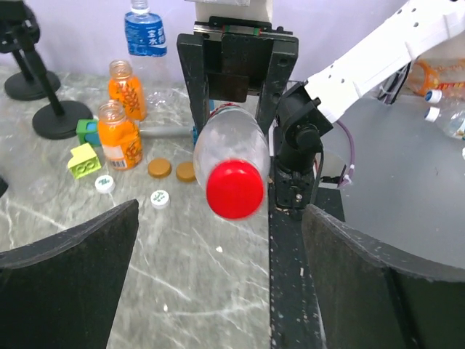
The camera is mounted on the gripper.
The along-axis distance from the fingertips to the red cap at (235, 185) works out to 0.008 meters.
To bring the tool in line with the white cap at (158, 198), nudge it left.
The side of the gripper that the brown disc at (158, 166) is on is the left.
In the gripper's forward direction, the gap from the tips to the white cap at (158, 198) measures 0.180 meters.
From where the picture was taken, the brown disc at (158, 166) is about 0.498 meters away.
